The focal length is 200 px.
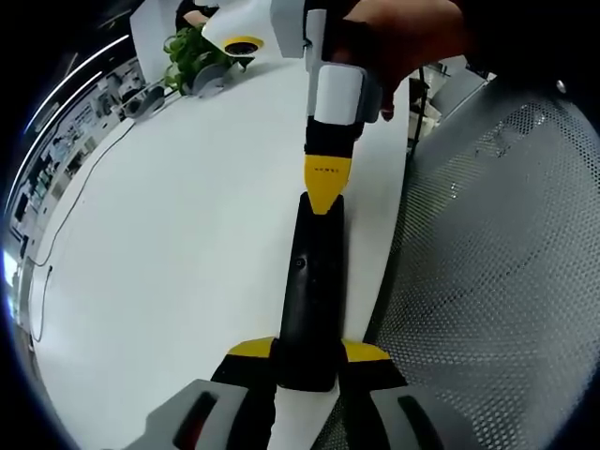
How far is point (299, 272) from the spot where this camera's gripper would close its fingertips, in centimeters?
3.1

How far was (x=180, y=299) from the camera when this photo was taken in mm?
133

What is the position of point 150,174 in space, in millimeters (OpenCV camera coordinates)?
(-241, -101, 213)

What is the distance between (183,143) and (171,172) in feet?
0.245

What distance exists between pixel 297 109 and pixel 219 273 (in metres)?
0.276

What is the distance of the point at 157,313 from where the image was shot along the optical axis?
4.96 inches

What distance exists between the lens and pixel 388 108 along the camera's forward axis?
10.9 centimetres

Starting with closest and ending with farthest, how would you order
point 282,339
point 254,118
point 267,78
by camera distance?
point 282,339 < point 254,118 < point 267,78

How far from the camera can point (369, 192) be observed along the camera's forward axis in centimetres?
18.0

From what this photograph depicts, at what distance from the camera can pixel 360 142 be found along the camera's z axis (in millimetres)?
221

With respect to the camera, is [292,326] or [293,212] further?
[293,212]

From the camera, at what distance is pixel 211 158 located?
0.702 ft

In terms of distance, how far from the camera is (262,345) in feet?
0.302

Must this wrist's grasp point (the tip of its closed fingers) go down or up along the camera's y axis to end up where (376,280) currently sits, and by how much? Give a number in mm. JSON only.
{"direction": "up", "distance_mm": 21}

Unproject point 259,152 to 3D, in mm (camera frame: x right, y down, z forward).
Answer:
(-61, -106, 213)

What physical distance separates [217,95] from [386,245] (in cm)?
50.9

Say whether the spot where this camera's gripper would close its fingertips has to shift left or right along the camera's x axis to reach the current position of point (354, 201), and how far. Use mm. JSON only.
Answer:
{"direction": "right", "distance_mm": 43}

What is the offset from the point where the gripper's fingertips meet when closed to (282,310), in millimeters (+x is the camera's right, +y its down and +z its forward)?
(-17, -2, 7)

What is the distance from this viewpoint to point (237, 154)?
0.214 meters

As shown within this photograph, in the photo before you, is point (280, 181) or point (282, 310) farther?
point (280, 181)

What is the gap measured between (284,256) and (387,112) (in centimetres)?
13.9

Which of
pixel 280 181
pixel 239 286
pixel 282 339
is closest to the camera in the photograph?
pixel 282 339

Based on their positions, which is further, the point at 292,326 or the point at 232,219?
the point at 232,219

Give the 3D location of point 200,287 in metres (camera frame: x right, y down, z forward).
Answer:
(-0.089, 0.037, 0.139)

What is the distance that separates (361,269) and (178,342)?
0.517 feet

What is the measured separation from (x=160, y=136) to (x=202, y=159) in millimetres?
204

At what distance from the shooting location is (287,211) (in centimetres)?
17.0
